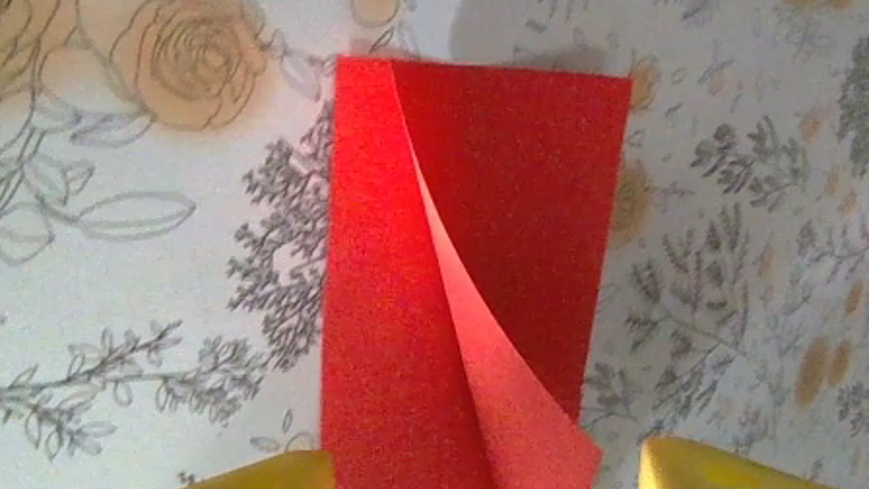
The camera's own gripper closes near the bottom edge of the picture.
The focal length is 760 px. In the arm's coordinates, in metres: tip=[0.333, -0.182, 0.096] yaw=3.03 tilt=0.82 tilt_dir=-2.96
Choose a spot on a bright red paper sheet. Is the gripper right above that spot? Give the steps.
Bright red paper sheet: pixel (474, 173)
Going straight down, the gripper lands at: (195, 315)
Error right in the picture: about 0.073 m
Error up in the picture: about 0.017 m
Picture right, in the arm's axes = (cos(yaw), sin(yaw)) = (cos(3.03), sin(3.03)) = (-0.994, 0.111)
Picture up, in the arm's axes = (-sin(yaw), cos(yaw)) = (-0.111, -0.994)
Move = error right * picture right + error up * picture up = 0.073 * (-0.994, 0.111) + 0.017 * (-0.111, -0.994) = (-0.074, -0.009) m
Target = tip + move = (0.333, -0.182) + (-0.074, -0.009) = (0.259, -0.191) m
Length of the move = sqrt((-0.074)^2 + (-0.009)^2) = 0.075 m
Lined up (within 0.02 m)? 0.075 >= 0.02, so no
